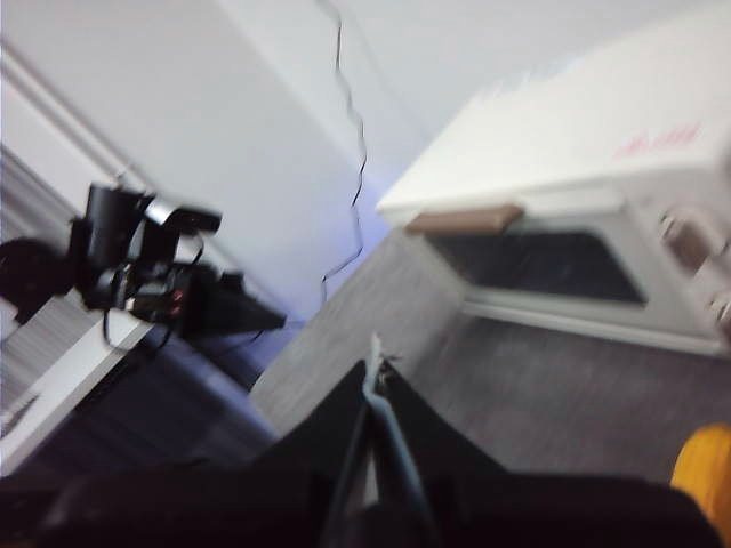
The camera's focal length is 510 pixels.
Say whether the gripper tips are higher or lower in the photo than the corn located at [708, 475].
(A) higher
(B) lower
A
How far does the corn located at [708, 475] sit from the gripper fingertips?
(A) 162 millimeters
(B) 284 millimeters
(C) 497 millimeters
B
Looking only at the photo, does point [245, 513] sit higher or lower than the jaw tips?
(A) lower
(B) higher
A
